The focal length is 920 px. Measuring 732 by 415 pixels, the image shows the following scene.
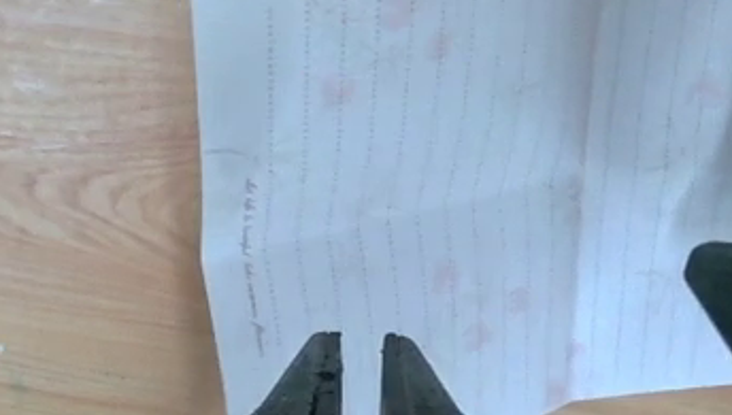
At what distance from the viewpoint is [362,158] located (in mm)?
235

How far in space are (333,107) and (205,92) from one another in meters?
0.031

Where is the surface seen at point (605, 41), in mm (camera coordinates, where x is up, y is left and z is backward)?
(42, -60, -233)

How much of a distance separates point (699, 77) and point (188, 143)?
0.435ft

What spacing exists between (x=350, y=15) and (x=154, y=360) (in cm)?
10.9

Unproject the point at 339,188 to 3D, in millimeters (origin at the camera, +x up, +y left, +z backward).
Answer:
(5, 7, -237)

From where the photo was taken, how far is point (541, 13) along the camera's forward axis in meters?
0.228

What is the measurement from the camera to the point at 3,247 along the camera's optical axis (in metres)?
0.234

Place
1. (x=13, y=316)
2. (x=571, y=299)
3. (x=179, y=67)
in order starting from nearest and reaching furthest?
(x=179, y=67)
(x=13, y=316)
(x=571, y=299)

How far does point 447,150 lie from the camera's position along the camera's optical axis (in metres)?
0.238

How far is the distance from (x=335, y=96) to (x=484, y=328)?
8.1cm

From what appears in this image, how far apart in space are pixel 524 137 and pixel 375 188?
41 millimetres

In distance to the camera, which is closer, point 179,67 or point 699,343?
point 179,67

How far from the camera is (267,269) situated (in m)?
0.243

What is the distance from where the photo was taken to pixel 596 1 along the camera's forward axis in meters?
0.229

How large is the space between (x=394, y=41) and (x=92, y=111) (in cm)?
7.5

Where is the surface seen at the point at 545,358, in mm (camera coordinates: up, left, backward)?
(-44, -53, -268)

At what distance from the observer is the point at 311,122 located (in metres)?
0.229

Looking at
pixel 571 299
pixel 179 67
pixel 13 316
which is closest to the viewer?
pixel 179 67

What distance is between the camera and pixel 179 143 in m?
0.229

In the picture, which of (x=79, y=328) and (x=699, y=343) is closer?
(x=79, y=328)

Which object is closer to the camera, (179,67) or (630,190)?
(179,67)

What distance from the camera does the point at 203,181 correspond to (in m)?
0.233
